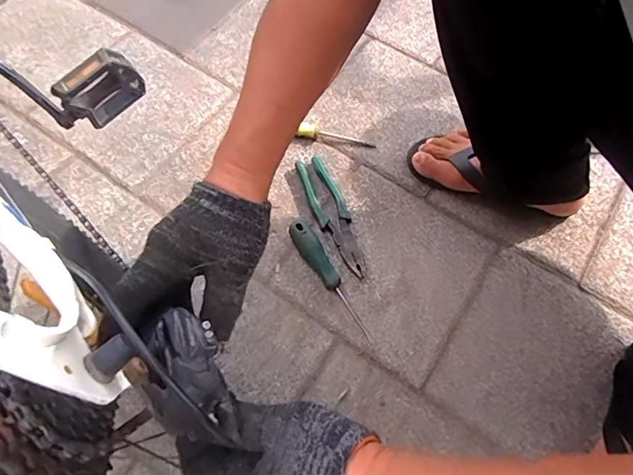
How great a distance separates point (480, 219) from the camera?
27.37 inches

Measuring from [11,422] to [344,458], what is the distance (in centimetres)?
19.2

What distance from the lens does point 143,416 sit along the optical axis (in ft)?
1.041

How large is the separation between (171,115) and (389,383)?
53.9 cm

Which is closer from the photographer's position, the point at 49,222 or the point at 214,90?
the point at 49,222

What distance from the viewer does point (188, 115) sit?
0.761 meters

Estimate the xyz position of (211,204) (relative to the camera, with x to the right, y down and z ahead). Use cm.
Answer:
(-8.1, -2.6, 35.8)

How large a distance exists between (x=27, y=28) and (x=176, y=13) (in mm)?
263

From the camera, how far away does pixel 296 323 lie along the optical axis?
63.4 cm

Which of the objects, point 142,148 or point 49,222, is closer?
point 49,222

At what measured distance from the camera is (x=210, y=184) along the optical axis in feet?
1.204

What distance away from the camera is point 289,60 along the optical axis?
364 millimetres

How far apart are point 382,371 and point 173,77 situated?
59.4 centimetres

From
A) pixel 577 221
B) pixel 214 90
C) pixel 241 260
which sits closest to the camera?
pixel 241 260

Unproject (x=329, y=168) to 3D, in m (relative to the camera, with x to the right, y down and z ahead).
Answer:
(0.021, -0.112, 0.729)

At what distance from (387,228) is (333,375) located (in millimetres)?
225

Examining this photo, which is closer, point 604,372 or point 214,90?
point 604,372

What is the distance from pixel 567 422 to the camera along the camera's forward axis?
58.0 cm

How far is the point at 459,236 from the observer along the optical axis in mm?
685

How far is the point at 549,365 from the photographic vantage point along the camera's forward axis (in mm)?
609

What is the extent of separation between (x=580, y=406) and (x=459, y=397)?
15.3cm

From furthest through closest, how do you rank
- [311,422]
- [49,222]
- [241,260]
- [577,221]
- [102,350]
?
[577,221]
[49,222]
[241,260]
[311,422]
[102,350]

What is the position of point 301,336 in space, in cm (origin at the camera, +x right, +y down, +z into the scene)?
(-2.0, 13.1, 62.8)
